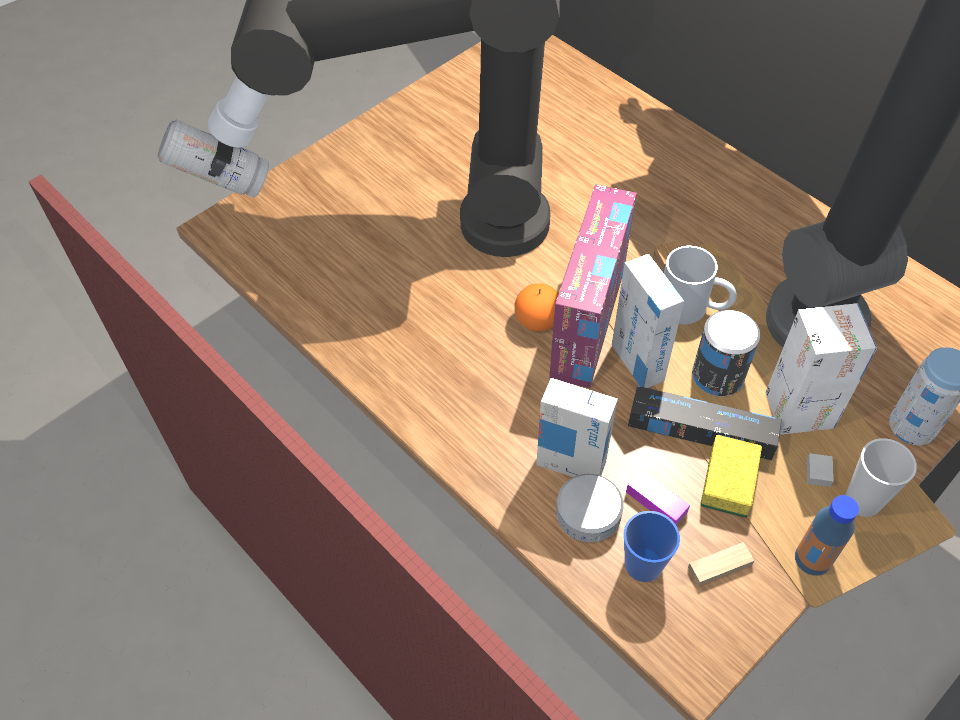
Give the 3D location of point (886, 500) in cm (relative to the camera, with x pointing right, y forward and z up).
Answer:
(50.8, 125.0, -17.6)

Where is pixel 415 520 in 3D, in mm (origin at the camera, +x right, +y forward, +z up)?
(-133, 2062, -331)

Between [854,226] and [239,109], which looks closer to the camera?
[854,226]

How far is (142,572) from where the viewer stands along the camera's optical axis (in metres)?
2.003

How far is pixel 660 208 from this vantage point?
162.1 centimetres

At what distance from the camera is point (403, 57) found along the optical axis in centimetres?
292.2

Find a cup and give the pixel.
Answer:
[884, 467]

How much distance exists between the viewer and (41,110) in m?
2.807

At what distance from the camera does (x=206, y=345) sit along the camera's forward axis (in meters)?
1.211

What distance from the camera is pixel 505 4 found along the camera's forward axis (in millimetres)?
1204

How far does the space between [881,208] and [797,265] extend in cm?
16.9

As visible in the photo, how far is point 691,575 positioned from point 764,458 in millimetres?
203

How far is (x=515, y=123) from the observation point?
4.523 ft

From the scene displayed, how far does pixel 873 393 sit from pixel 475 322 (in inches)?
22.69

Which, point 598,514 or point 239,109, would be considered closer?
point 598,514

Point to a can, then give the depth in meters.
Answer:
(589,507), 1.274 meters

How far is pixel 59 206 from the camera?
134.9 centimetres

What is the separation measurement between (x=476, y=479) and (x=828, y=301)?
0.524 m

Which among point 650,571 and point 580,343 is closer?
point 650,571
